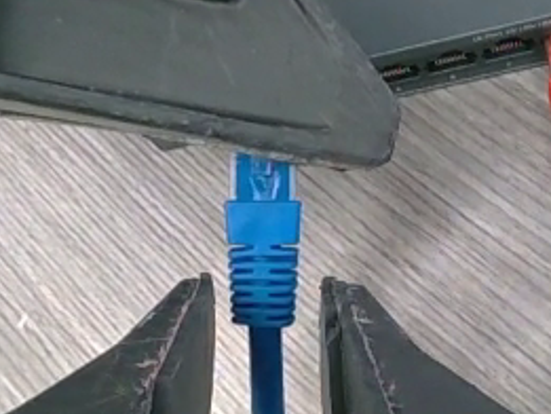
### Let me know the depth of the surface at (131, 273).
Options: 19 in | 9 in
9 in

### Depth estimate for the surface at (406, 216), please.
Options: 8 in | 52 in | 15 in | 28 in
8 in

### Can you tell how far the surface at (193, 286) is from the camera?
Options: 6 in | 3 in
6 in

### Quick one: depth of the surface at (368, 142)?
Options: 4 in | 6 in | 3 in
6 in

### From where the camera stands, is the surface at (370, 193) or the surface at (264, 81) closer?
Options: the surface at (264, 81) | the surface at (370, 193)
the surface at (264, 81)

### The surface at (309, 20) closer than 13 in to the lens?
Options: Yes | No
Yes

